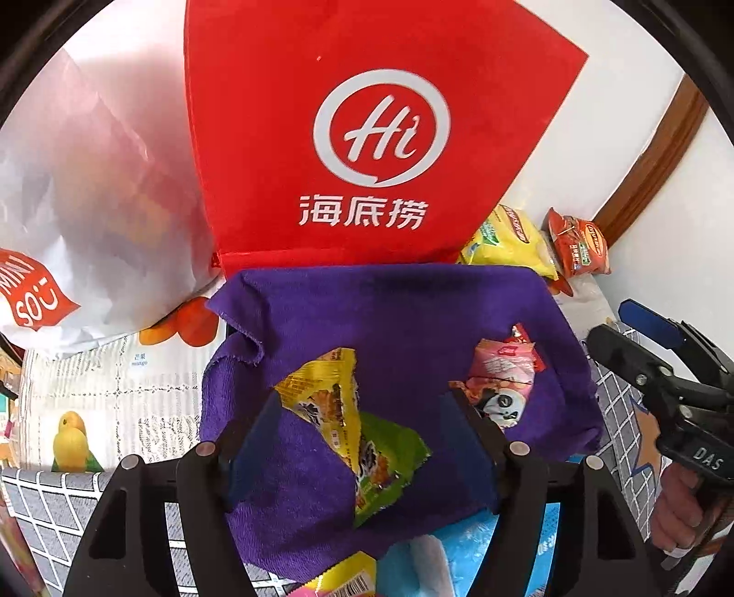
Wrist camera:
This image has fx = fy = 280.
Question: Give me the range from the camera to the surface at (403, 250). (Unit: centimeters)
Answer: 23.5

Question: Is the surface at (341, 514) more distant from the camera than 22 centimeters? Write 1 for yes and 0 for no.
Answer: 0

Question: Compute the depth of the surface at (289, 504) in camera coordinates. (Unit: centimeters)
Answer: 14.3

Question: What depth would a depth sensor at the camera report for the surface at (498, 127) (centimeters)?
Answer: 13.8

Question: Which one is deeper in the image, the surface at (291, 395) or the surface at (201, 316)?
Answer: surface at (201, 316)

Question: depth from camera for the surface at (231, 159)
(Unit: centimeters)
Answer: 13.3

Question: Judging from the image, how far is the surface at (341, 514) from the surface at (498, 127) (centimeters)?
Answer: 27.4

